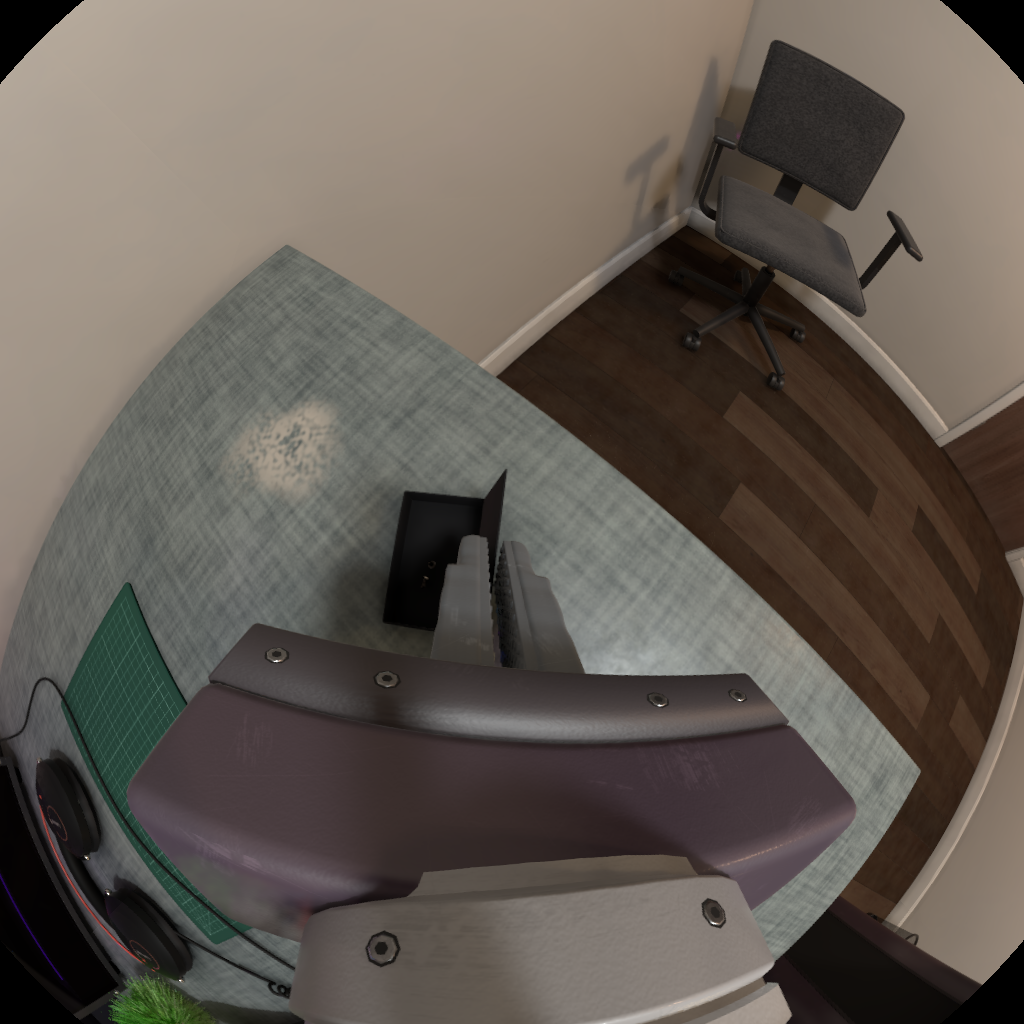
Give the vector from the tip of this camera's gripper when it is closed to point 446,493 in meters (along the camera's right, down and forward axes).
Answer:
(-0.032, -0.035, 0.070)

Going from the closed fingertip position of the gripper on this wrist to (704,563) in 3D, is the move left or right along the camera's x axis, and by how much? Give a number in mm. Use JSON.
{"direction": "right", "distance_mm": 134}

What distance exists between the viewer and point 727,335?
1.158 m

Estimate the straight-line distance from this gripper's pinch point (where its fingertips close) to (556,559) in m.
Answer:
0.068

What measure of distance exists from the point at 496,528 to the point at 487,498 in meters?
0.044

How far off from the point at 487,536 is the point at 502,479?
3.1 centimetres

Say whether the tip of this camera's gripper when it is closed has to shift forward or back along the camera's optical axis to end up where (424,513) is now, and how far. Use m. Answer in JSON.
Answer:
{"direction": "forward", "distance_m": 0.066}

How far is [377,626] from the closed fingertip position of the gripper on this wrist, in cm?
9.9

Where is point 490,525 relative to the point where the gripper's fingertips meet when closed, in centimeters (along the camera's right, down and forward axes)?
(-0.1, -1.7, 1.4)

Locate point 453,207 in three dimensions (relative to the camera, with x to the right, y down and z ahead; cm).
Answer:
(-10.0, -51.9, 54.4)

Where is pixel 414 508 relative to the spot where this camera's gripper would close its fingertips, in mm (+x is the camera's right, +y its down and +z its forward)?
(-52, -26, 67)

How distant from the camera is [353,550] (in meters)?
0.245

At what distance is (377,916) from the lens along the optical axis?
0.91 inches

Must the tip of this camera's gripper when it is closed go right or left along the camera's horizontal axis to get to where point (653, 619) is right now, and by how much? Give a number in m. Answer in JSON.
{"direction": "right", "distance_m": 0.096}

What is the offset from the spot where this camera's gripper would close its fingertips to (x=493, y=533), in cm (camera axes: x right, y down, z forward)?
(0.1, -1.3, 0.2)

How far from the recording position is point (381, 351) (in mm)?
287

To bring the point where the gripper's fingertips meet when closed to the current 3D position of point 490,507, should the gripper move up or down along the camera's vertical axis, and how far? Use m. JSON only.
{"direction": "up", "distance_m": 0.026}

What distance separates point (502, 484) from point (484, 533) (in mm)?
36

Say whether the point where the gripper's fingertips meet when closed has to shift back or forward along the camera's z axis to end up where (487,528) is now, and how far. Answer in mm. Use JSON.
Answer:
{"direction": "forward", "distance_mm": 21}

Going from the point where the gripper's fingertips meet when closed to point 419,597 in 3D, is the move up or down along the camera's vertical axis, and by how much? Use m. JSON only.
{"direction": "down", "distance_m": 0.028}
